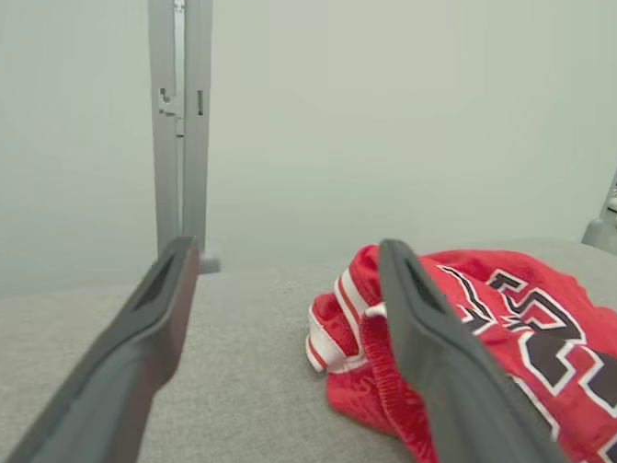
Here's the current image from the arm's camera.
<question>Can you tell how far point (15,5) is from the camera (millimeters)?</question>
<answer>493 millimeters.</answer>
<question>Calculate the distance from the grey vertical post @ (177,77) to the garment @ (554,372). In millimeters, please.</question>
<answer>572 millimeters.</answer>
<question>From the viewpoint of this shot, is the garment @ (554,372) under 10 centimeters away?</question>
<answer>No.</answer>
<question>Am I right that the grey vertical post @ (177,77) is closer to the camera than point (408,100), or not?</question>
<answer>Yes.</answer>
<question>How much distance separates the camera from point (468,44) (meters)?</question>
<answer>0.777 meters.</answer>
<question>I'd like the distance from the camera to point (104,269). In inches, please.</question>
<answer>26.6 inches.</answer>
